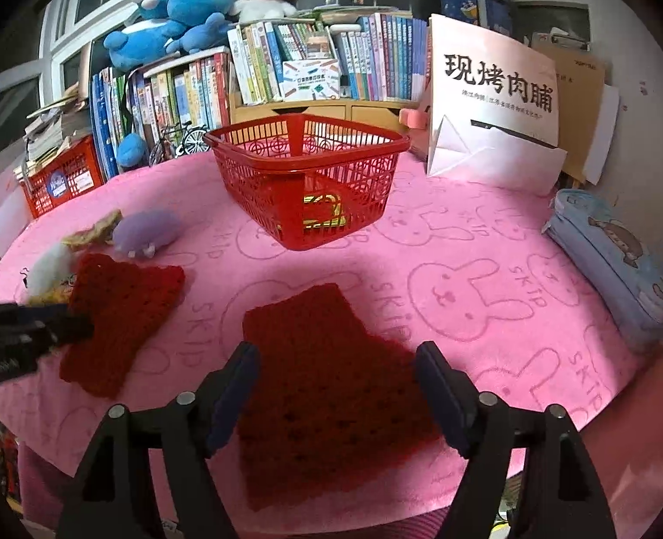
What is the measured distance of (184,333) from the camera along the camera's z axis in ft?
0.50

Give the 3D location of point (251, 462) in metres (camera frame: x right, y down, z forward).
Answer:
(-0.038, 0.090, 0.095)

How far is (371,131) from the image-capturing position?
24.4 cm

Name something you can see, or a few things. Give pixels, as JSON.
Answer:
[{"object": "red basket", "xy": [308, 180]}]

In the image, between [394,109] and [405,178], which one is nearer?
[405,178]

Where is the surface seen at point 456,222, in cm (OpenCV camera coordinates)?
(13.4, -5.1, 25.8)

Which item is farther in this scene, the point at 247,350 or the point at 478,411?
the point at 247,350

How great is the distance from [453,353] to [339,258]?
4.44 inches

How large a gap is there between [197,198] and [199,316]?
206 mm

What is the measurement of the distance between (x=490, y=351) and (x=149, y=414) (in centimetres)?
18.0

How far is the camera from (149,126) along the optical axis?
0.44m

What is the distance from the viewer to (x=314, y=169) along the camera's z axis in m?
0.16

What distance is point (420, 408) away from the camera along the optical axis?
0.11 meters

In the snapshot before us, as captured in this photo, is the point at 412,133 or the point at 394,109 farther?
the point at 394,109

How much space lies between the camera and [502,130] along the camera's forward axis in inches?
10.73

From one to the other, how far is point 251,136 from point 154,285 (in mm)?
239

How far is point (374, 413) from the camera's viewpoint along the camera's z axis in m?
0.11

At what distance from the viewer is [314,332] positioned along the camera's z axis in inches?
5.70
